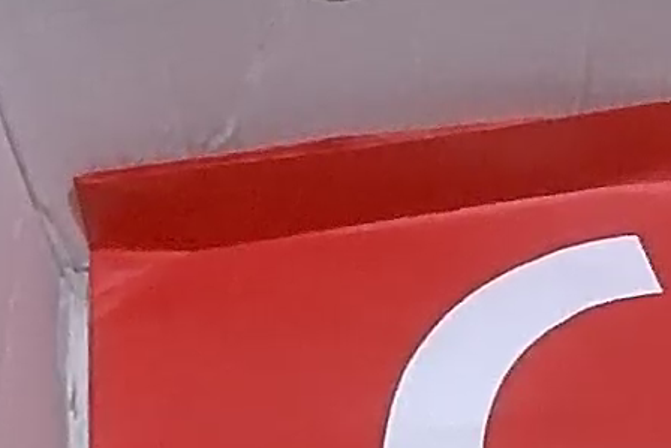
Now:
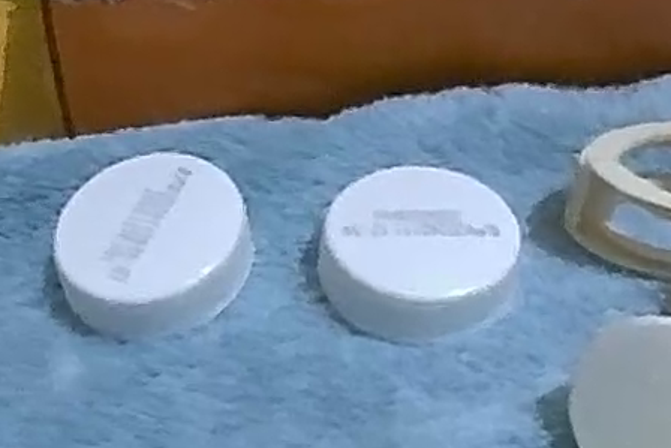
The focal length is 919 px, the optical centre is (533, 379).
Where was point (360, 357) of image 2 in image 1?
out of view
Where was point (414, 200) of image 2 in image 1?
out of view
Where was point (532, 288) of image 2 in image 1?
out of view
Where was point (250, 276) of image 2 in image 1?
out of view
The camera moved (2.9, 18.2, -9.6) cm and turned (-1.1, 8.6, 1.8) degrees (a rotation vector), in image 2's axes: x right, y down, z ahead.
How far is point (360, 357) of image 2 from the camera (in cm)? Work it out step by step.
Match in image 1: out of view, so can't triangulate
Depth ≈ 16.6 cm
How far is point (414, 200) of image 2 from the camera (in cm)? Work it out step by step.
Match in image 1: out of view, so can't triangulate
Depth ≈ 17.7 cm
